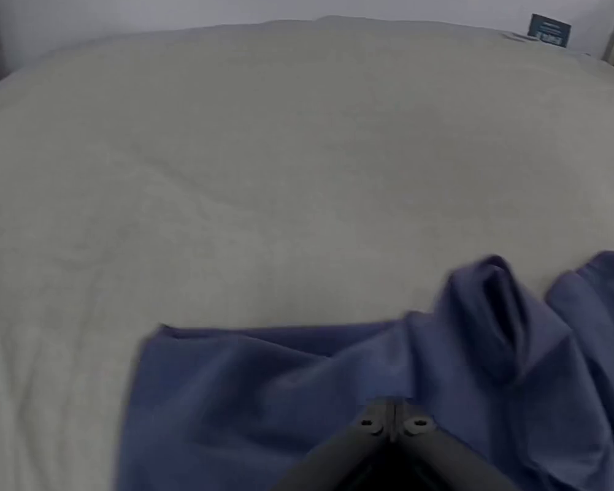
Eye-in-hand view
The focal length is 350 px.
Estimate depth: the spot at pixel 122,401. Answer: about 0.152 meters
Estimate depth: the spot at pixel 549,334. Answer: about 0.134 meters
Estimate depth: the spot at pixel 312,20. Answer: about 0.797 meters
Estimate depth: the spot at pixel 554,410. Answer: about 0.123 meters
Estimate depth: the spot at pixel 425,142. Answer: about 0.307 meters
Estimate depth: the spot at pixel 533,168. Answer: about 0.284 meters
